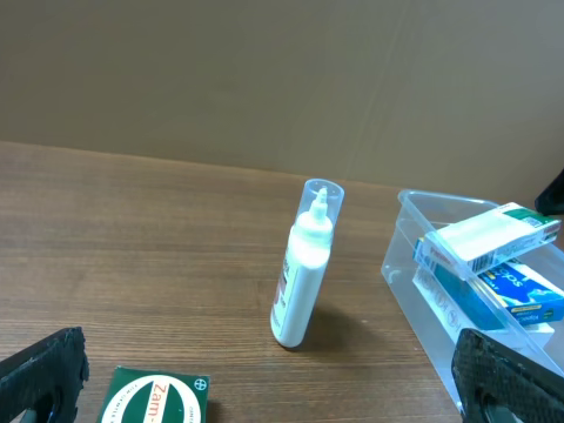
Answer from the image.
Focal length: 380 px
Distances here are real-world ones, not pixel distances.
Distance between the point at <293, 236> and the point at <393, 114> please 40.5 centimetres.
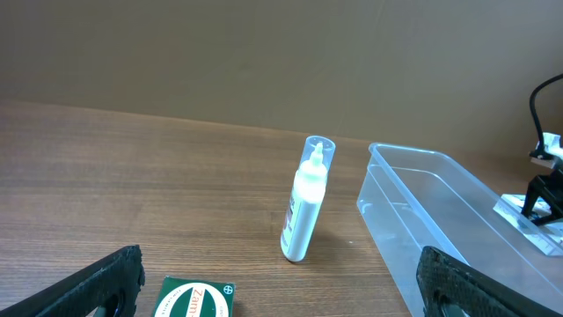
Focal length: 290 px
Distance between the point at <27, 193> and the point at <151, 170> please 13.7 centimetres.
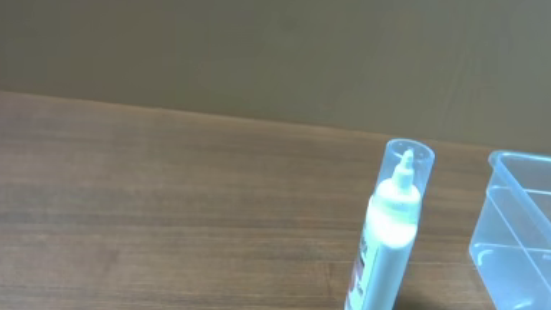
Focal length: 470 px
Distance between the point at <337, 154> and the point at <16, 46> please 37.5 centimetres.
